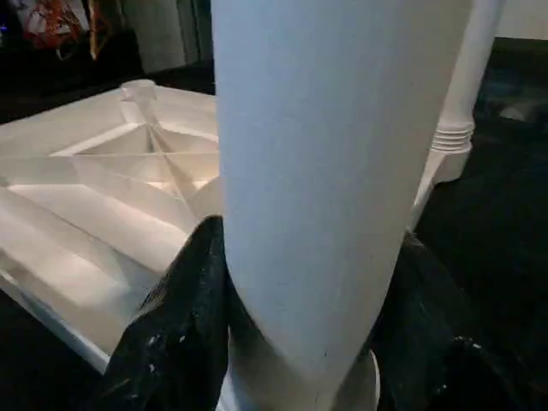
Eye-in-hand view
Estimate the camera's range to the tube at [325, 154].
=> Approx. 0.05 m.
Estimate the camera's range to point [306, 203].
=> Approx. 0.05 m.
Estimate the camera's range to point [340, 205].
=> Approx. 0.05 m.
